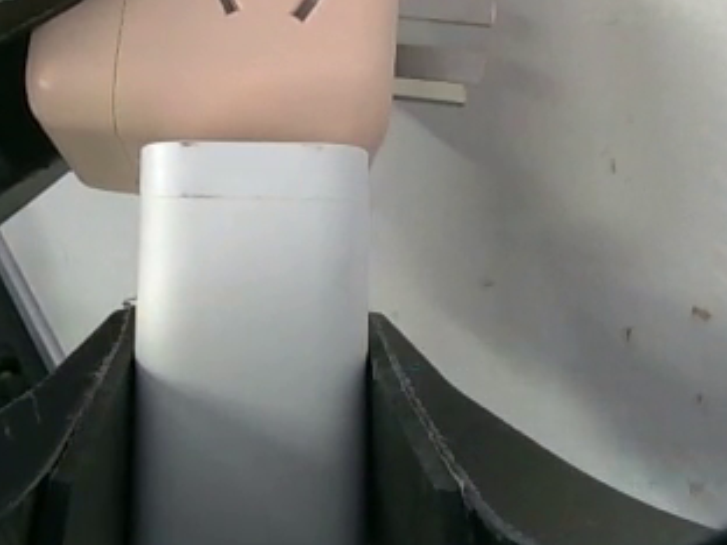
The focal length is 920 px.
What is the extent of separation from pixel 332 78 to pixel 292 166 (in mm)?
22

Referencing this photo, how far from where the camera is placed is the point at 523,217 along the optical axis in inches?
8.00

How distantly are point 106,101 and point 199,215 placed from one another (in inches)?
1.12

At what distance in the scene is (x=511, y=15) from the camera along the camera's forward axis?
0.20 m

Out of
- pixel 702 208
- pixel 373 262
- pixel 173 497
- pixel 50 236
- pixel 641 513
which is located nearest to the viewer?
pixel 641 513

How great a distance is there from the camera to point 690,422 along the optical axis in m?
0.18

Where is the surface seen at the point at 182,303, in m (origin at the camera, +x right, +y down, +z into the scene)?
(-0.024, 0.004, 0.119)

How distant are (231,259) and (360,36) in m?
0.04

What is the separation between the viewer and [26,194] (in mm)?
194

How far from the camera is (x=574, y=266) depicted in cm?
19.4

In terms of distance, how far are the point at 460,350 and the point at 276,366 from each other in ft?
0.34

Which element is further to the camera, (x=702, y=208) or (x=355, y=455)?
(x=702, y=208)

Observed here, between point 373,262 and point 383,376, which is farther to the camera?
point 373,262

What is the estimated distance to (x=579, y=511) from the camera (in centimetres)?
7.5

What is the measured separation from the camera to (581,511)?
0.07 meters

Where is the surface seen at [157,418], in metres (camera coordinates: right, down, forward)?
(-0.027, 0.019, 0.117)

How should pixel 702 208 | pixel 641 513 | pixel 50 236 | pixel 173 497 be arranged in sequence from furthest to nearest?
pixel 50 236 > pixel 702 208 > pixel 173 497 > pixel 641 513

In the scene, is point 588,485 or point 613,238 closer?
point 588,485

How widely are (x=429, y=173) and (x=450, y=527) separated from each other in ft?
0.49

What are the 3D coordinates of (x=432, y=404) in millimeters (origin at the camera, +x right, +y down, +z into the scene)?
(7, 15, 106)

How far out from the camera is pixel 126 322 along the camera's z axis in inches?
5.36

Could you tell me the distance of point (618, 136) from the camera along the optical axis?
0.18 m

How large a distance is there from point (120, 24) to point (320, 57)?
3.1cm
